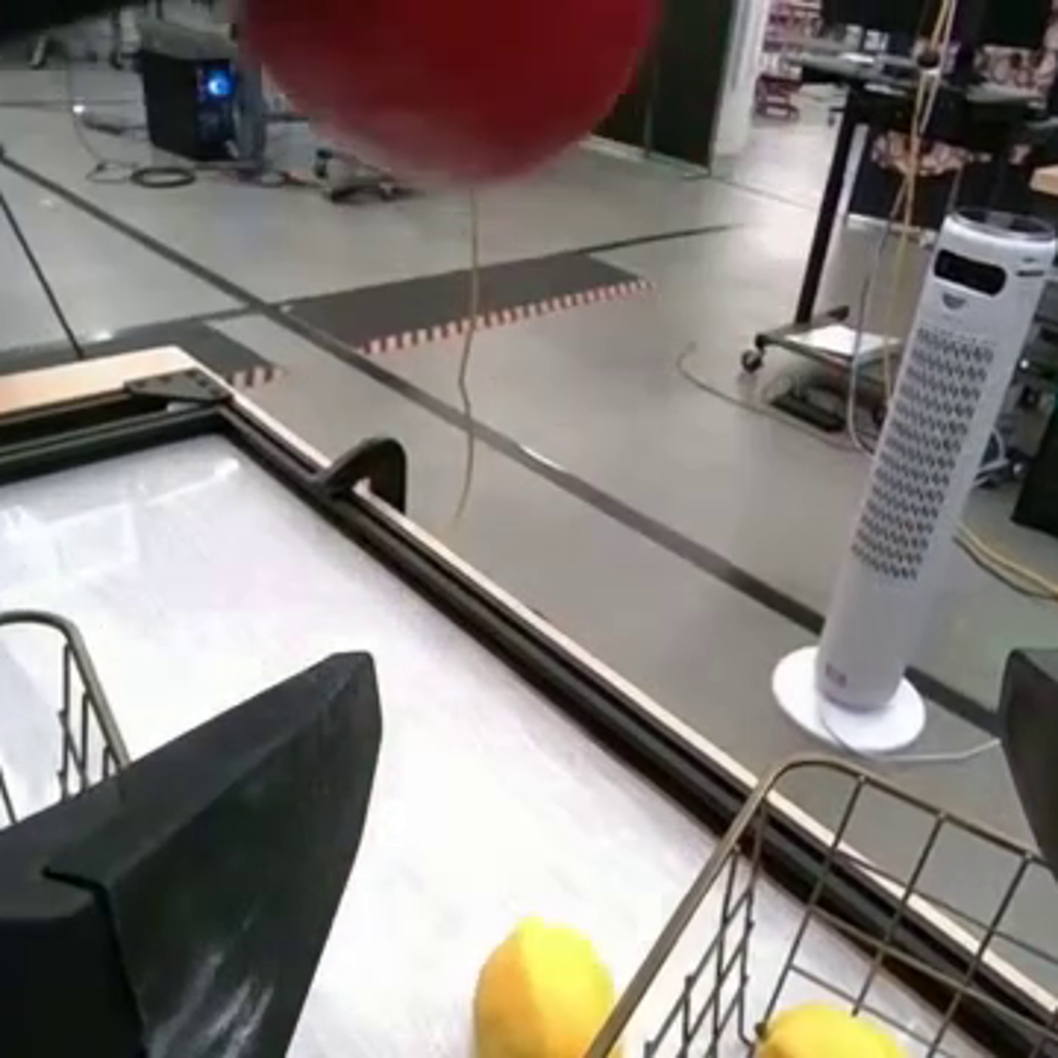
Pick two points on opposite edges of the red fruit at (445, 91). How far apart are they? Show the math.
Physical size ≈ 5.2 cm
Edge pixels: (283, 91), (621, 91)
Apparent size = 621 − 283 = 338 px
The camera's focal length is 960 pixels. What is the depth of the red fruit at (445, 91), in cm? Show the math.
Distance from the camera = focal length × physical size / apparent size = 960 × 5.2 / 338 = 14.8 cm
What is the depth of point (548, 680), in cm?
54.1
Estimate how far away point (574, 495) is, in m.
2.46
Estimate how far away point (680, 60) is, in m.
5.43
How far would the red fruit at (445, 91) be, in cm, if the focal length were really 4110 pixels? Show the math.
Distance from the camera = focal length × physical size / apparent size = 4110 × 5.2 / 338 = 63.2 cm
